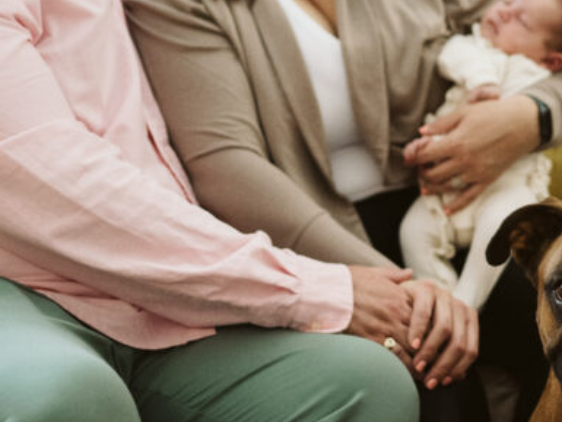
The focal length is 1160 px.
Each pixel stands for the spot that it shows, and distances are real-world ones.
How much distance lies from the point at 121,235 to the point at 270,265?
7.1 inches

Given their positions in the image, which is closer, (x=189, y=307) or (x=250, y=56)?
(x=189, y=307)

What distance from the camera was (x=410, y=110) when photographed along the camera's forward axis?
1813 mm

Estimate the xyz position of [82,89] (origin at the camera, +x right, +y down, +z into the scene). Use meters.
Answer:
(-0.25, -0.16, 1.52)

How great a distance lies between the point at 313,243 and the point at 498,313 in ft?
0.93

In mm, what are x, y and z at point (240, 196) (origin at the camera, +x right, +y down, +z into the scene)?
(-55, -21, 1612)

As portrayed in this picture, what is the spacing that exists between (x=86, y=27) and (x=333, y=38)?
0.40m

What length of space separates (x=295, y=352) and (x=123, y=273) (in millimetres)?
220

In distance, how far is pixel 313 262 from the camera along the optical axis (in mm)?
1468

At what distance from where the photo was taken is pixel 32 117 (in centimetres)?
136

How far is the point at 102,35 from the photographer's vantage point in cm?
157

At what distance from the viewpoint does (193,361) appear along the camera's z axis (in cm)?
143

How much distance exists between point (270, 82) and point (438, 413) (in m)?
0.55

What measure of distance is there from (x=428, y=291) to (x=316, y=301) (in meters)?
0.16

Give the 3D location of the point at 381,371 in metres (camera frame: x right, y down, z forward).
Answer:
(0.12, 0.18, 1.36)

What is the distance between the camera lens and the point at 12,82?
137 cm

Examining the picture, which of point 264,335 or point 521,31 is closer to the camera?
point 264,335

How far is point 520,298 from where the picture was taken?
1.62m

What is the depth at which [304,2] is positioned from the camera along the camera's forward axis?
5.91ft

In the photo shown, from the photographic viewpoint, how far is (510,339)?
5.28ft
